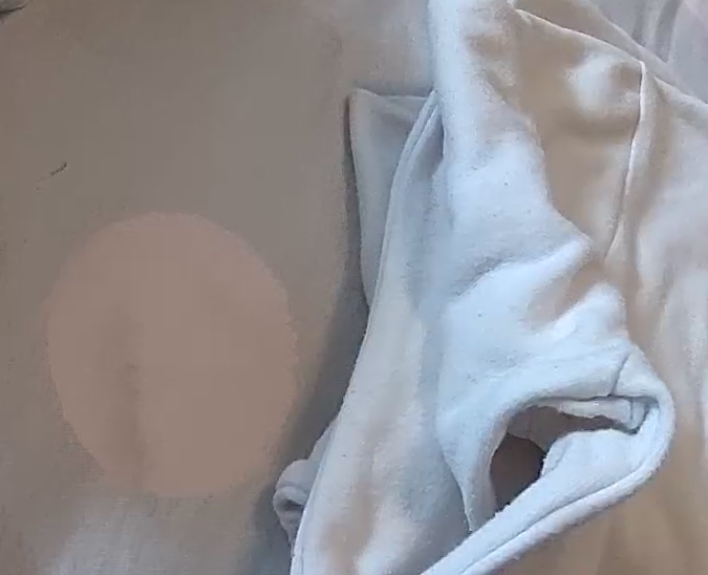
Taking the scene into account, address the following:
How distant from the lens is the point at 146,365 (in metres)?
0.197

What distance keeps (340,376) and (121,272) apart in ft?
0.217

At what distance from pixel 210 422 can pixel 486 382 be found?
7.4cm

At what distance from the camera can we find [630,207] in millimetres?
248

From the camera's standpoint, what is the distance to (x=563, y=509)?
0.141m

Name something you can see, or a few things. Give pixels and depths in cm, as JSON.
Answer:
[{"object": "white garment", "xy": [615, 337], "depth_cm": 16.0}]

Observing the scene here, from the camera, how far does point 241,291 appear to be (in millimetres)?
214

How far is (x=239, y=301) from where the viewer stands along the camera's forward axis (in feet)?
0.700

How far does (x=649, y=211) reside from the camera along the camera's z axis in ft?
0.836

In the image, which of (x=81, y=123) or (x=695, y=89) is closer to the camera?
(x=81, y=123)

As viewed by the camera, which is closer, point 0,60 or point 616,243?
point 0,60

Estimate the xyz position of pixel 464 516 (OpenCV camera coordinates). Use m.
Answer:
(0.023, 0.047, 0.158)

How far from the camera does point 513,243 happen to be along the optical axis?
0.579 feet

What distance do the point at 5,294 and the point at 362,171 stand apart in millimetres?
112

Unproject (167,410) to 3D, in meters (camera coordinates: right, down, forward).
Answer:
(-0.047, 0.030, 0.195)

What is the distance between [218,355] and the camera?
0.673 feet

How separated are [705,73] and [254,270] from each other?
259 mm

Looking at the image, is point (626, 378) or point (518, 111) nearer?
point (626, 378)
